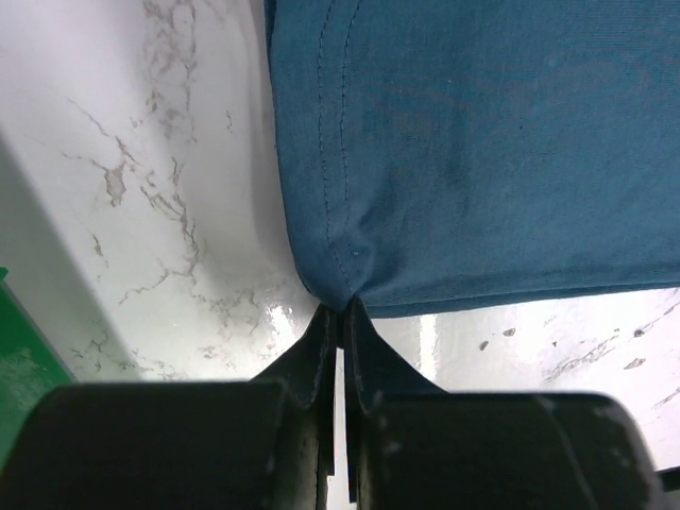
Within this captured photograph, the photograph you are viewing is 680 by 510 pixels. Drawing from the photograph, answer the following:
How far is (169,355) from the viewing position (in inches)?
5.95

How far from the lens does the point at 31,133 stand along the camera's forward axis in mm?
102

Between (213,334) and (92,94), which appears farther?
(213,334)

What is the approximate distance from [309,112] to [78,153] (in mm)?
61

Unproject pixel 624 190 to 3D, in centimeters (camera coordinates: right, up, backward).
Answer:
(9.6, 2.3, -14.3)

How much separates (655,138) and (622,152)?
0.011 meters

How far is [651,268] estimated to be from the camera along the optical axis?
0.166 metres

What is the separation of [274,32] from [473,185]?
7.4 cm

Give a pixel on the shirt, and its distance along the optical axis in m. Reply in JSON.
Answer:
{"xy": [468, 149], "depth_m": 0.126}

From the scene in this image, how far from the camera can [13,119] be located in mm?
99

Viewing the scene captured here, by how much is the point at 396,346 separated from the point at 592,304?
8.6 centimetres

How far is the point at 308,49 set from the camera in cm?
10.2

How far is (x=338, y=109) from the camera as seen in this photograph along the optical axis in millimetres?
113

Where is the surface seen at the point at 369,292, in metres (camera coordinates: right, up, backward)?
(0.008, -0.013, -0.148)

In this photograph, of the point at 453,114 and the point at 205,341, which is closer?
the point at 453,114

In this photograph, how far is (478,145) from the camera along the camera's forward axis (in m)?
0.126

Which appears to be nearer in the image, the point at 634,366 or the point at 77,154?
the point at 77,154

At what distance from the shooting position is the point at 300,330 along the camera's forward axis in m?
0.156
